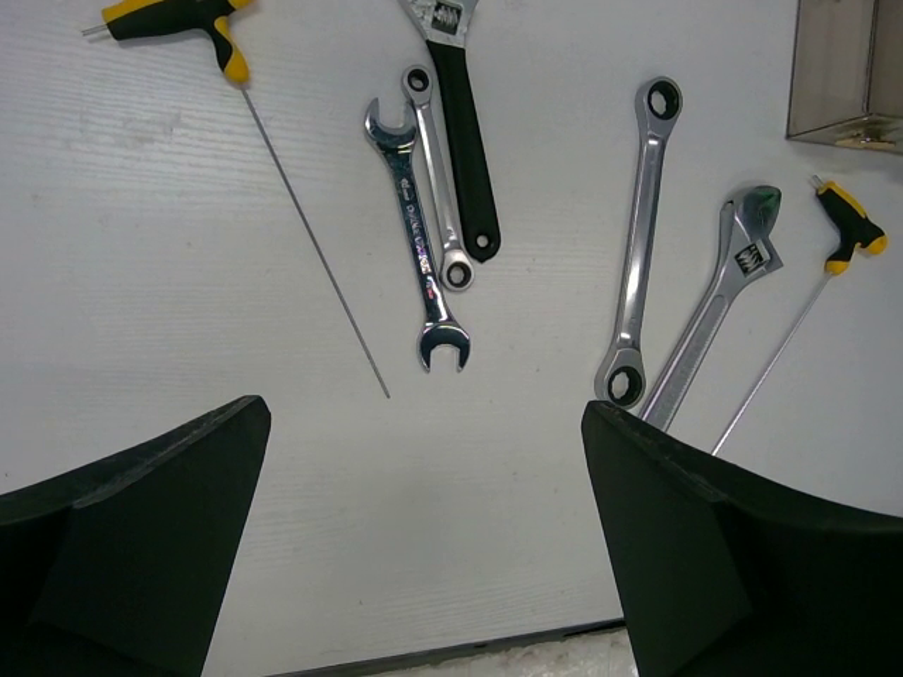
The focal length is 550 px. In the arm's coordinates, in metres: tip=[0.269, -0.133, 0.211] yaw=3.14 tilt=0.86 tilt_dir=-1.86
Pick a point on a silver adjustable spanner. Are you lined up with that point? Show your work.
Silver adjustable spanner: at (713, 302)
Spot straight below the gripper: (335, 353)
Gap right in the image ≈ 0.273 m
Gap up in the image ≈ 0.033 m
Image right, in the arm's axes = (cos(yaw), sin(yaw)) = (cos(3.14), sin(3.14)) = (-1.000, 0.002)
Image up, in the arm's axes = (-sin(yaw), cos(yaw)) = (-0.002, -1.000)
Move = gap right × image right + gap up × image up = 0.273 × (-1.000, 0.002) + 0.033 × (-0.002, -1.000) = (-0.273, -0.032) m
Goal = tip + move = (0.269, -0.133) + (-0.273, -0.032) = (-0.004, -0.165) m
Length of the move = √((-0.273)² + (-0.032)²) = 0.275 m
Lined up (within 0.02 m)? 0.275 ≥ 0.02, so no
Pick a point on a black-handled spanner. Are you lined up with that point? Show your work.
Black-handled spanner: at (466, 141)
Spot straight below the gripper: (335, 353)
Gap right in the image ≈ 0.079 m
Gap up in the image ≈ 0.130 m
Image right, in the arm's axes = (cos(yaw), sin(yaw)) = (cos(3.14), sin(3.14)) = (-1.000, 0.002)
Image up, in the arm's axes = (-sin(yaw), cos(yaw)) = (-0.002, -1.000)
Move = gap right × image right + gap up × image up = 0.079 × (-1.000, 0.002) + 0.130 × (-0.002, -1.000) = (-0.079, -0.130) m
Goal = tip + move = (0.269, -0.133) + (-0.079, -0.130) = (0.190, -0.263) m
Length of the move = √((-0.079)² + (-0.130)²) = 0.152 m
Lined up (within 0.02 m)? 0.152 ≥ 0.02, so no
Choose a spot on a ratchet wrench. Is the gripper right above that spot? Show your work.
Ratchet wrench: at (638, 240)
Spot straight below the gripper: (335, 353)
Gap right in the image ≈ 0.207 m
Gap up in the image ≈ 0.075 m
Image right, in the arm's axes = (cos(yaw), sin(yaw)) = (cos(3.14), sin(3.14)) = (-1.000, 0.002)
Image up, in the arm's axes = (-sin(yaw), cos(yaw)) = (-0.002, -1.000)
Move = gap right × image right + gap up × image up = 0.207 × (-1.000, 0.002) + 0.075 × (-0.002, -1.000) = (-0.207, -0.075) m
Goal = tip + move = (0.269, -0.133) + (-0.207, -0.075) = (0.062, -0.208) m
Length of the move = √((-0.207)² + (-0.075)²) = 0.220 m
Lined up (within 0.02 m)? 0.220 ≥ 0.02, so no
